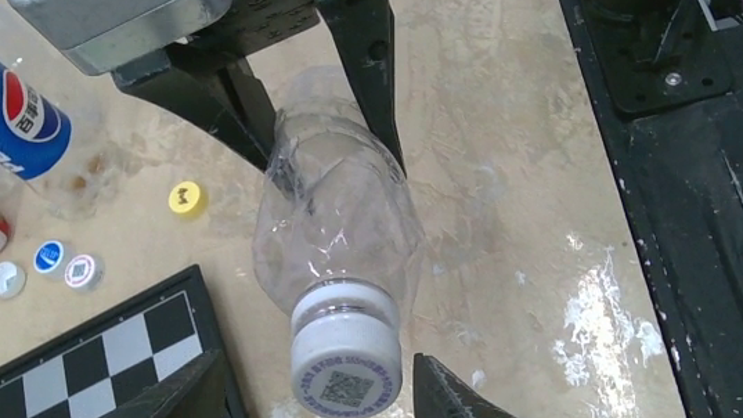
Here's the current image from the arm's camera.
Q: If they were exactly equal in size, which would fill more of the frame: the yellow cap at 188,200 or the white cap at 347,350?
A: The white cap.
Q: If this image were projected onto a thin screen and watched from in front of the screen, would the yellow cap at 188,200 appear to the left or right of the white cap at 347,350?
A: Left.
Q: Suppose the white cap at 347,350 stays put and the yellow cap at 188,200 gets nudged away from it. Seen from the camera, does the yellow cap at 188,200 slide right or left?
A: Left.
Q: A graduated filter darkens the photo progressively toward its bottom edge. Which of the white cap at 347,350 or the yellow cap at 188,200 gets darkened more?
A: The white cap.
